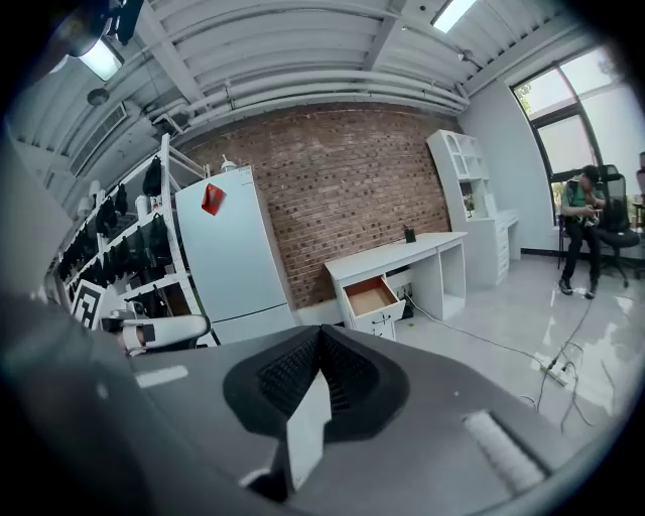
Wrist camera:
(1) How far away from the viewer does the drawer @ (368, 295) sit, in inches? Roughly is fine. Just the number.
Solution: 41
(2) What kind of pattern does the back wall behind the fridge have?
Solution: Exposed brickwork
(3) For this image, determine the depth of point (232, 194). Use inches. Roughly is fine. Just the number.
Solution: 30
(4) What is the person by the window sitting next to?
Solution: The person is sitting next to a black office chair.
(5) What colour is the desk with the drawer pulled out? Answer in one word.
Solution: White
